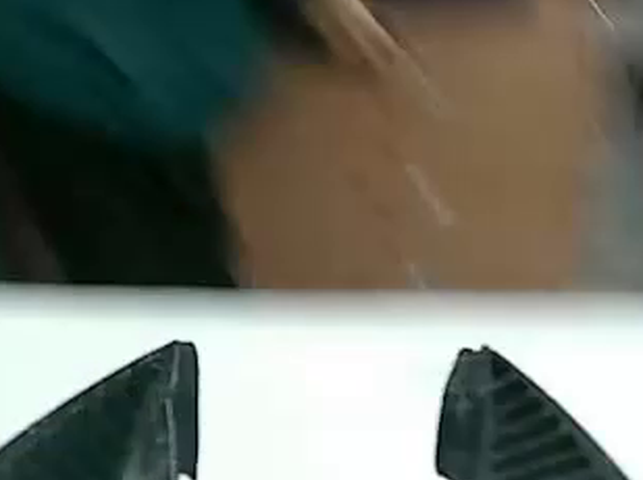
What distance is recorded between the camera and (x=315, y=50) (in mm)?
1002

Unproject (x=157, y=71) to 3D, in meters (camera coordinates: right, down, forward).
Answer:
(-0.170, -0.174, 0.958)

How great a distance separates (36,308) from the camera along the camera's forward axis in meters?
0.561

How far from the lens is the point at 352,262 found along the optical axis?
3.798 feet

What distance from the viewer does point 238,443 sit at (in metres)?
0.463

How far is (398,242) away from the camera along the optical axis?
1.150 m

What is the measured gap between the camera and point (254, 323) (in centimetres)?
53.4

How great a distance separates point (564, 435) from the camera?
0.362ft

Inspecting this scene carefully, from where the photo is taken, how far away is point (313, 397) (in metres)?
0.483

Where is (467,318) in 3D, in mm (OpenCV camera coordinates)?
(80, 44, 524)

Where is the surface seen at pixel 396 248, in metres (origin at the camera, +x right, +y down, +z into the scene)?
(0.091, 0.010, 1.154)

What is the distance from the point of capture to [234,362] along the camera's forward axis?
509 mm
